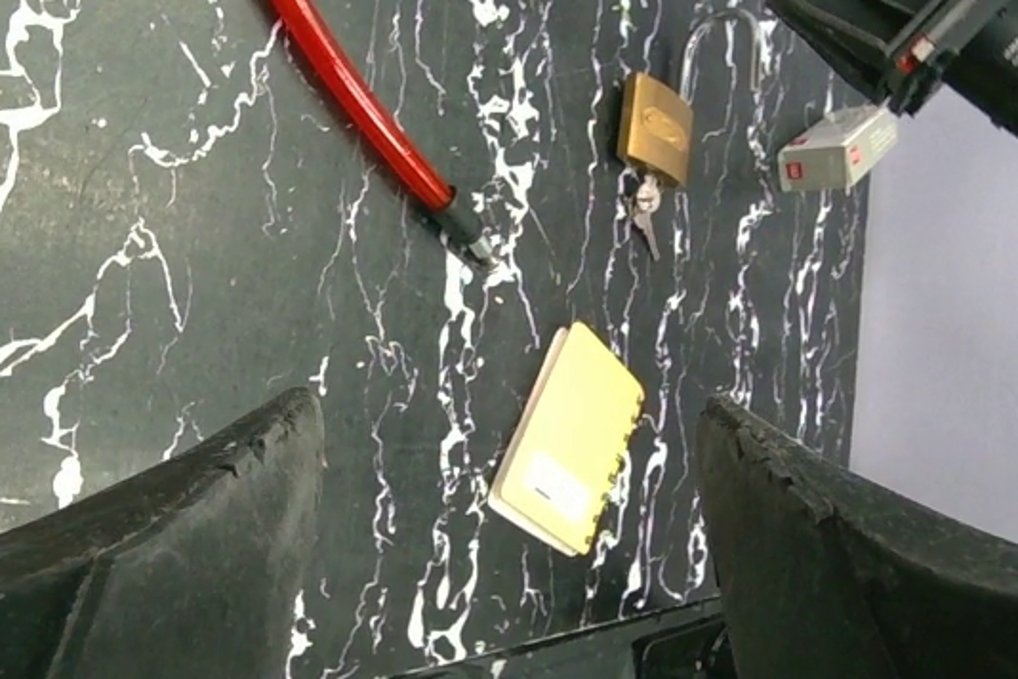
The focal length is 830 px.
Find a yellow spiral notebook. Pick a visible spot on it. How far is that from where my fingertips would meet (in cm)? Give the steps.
Where the fingertips would meet: at (505, 411), depth ~ 14.9 cm
Yellow spiral notebook: at (570, 439), depth ~ 44.3 cm
Forward = object depth - fingertip depth = 44.3 - 14.9 = 29.4 cm
Right of the fingertips ~ 3.0 cm
Down from the fingertips ~ 5.0 cm
Distance = sqrt(forward**2 + right**2 + down**2) = sqrt(29.4**2 + 3.0**2 + 5.0**2) = 30.0 cm
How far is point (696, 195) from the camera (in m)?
0.553
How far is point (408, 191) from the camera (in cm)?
36.9
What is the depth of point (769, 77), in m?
0.632
